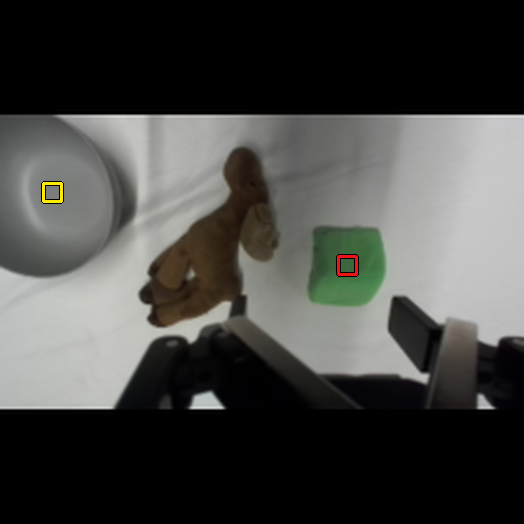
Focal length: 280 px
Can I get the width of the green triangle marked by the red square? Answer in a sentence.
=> The green triangle marked by the red square is roughly 8.0 cm across.
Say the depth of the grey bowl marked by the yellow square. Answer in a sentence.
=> The range from the camera to the grey bowl marked by the yellow square is 34.0 cm.
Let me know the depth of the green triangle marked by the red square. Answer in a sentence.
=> The distance from the camera to the green triangle marked by the red square is 31.8 cm.
